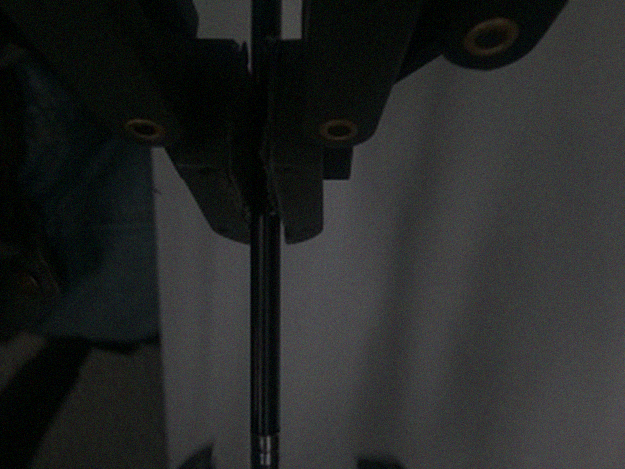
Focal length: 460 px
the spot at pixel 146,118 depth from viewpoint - 6.7 cm
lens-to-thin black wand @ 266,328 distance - 9.7 cm
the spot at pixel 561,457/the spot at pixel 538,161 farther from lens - The spot at pixel 561,457
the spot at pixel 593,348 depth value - 18.6 cm
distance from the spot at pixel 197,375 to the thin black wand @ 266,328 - 13.5 cm
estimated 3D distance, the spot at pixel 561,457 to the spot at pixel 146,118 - 22.7 cm
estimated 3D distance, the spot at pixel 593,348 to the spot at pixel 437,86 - 12.3 cm
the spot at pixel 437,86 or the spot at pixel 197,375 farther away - The spot at pixel 197,375
